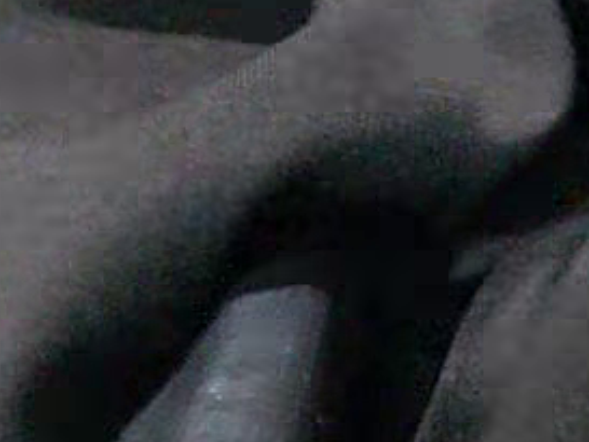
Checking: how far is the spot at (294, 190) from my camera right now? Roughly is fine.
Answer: Somewhere near 0.08 m.
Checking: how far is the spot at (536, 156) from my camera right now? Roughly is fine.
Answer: Somewhere near 0.08 m.
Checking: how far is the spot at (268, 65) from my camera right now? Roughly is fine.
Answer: Somewhere near 0.09 m.
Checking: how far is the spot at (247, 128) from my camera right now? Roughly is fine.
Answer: Somewhere near 0.08 m.
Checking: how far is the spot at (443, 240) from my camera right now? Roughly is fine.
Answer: Somewhere near 0.08 m.
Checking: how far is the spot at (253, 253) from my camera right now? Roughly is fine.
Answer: Somewhere near 0.08 m.
